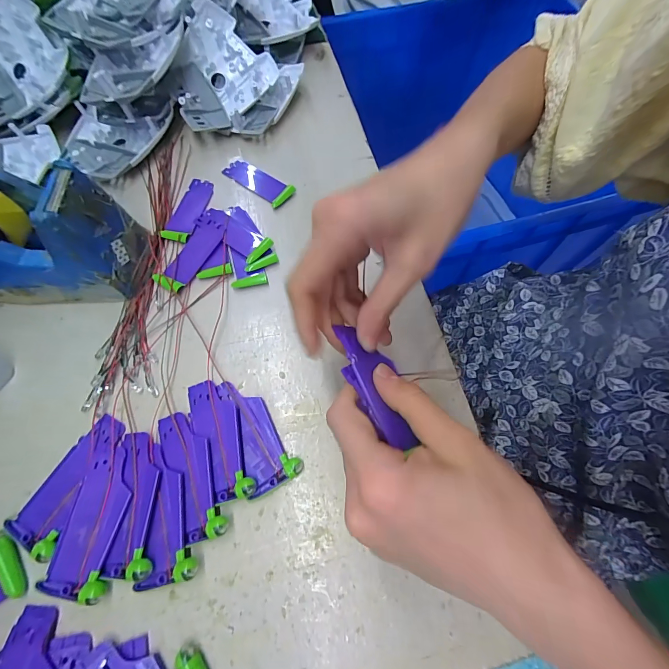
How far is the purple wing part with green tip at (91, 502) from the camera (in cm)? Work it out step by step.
Edge pixels: (124, 428), (55, 596)
Physical span ≈ 12.6 cm
Span in the image = √((124 - 55)² + (596 - 428)²) = 182 px
Focal length ≈ 330 px
Distance = focal length × physical span / span in the image = 330 × 12.6 / 182 = 22.8 cm
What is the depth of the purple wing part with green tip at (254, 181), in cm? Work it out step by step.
Edge pixels: (231, 161), (287, 200)
Physical span ≈ 7.1 cm
Span in the image = √((287 - 231)² + (200 - 161)²) = 68 px
Distance = focal length × physical span / span in the image = 330 × 7.1 / 68 = 34.5 cm
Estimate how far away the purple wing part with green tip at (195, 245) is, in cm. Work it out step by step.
Edge pixels: (225, 213), (165, 288)
Physical span ≈ 9.0 cm
Span in the image = √((225 - 165)² + (288 - 213)²) = 96 px
Distance = focal length × physical span / span in the image = 330 × 9.0 / 96 = 30.9 cm
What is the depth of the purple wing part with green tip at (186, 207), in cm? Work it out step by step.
Edge pixels: (208, 181), (171, 240)
Physical span ≈ 6.9 cm
Span in the image = √((208 - 171)² + (240 - 181)²) = 70 px
Distance = focal length × physical span / span in the image = 330 × 6.9 / 70 = 32.5 cm
